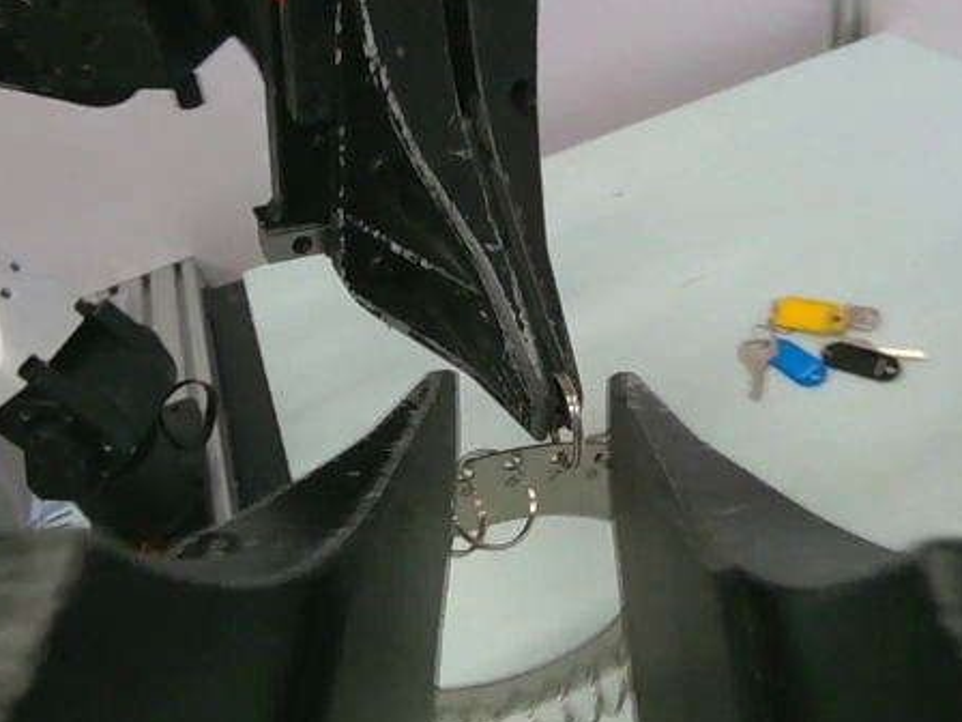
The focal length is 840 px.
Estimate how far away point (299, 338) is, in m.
0.66
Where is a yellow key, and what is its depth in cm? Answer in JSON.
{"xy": [793, 314], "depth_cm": 56.3}
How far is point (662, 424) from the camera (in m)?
0.11
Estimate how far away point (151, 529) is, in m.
0.49
